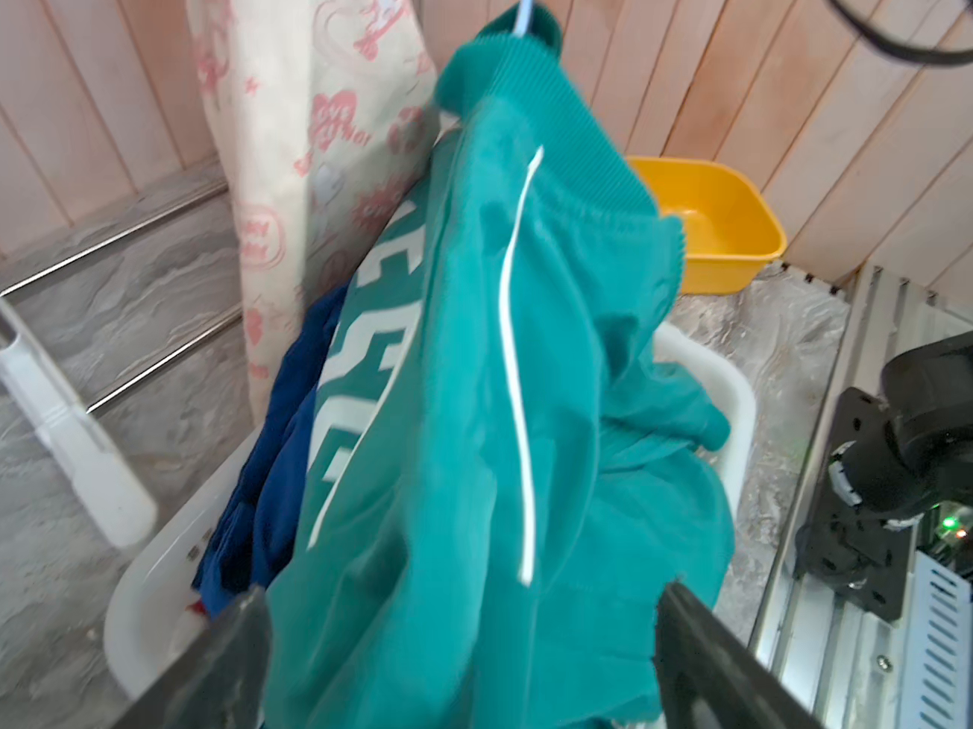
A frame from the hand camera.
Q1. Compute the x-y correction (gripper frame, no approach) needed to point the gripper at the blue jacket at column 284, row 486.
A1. 9.2cm to the left; 10.1cm down

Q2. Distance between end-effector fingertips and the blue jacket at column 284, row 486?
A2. 19.2cm

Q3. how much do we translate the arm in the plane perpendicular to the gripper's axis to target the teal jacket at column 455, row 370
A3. 0.2cm to the left; 1.7cm up

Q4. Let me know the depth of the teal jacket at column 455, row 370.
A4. 13.4cm

